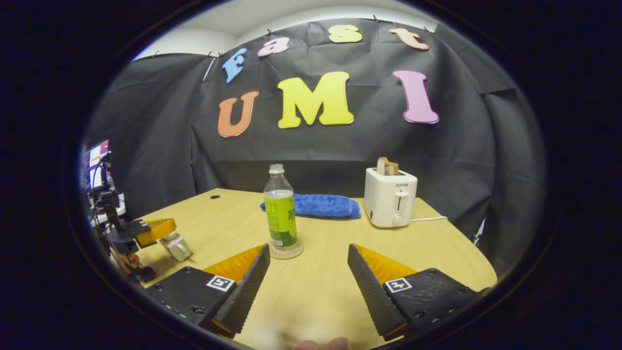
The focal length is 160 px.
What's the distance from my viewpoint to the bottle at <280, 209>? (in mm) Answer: 288
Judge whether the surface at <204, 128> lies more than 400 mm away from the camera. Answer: yes
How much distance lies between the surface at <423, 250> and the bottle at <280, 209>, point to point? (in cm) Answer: 34.6
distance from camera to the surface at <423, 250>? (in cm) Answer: 25.7
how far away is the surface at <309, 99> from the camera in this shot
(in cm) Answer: 66.2
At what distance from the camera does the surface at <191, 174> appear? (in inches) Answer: 40.6
